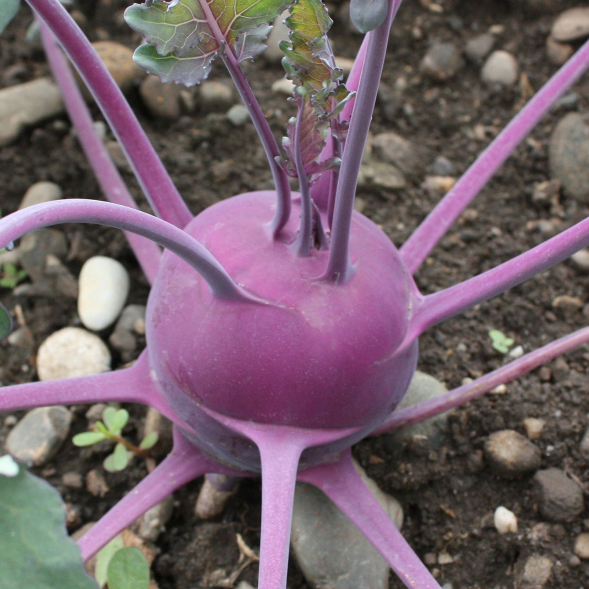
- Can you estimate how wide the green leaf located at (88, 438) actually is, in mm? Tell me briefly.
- Best guess: 4 mm.
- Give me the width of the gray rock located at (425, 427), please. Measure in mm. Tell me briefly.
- It measures about 23 mm.
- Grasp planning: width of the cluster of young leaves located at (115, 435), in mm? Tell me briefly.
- Around 24 mm, I'd say.
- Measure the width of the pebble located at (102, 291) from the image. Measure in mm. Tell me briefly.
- My estimate is 18 mm.
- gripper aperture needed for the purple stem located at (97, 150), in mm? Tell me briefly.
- Best guess: 7 mm.
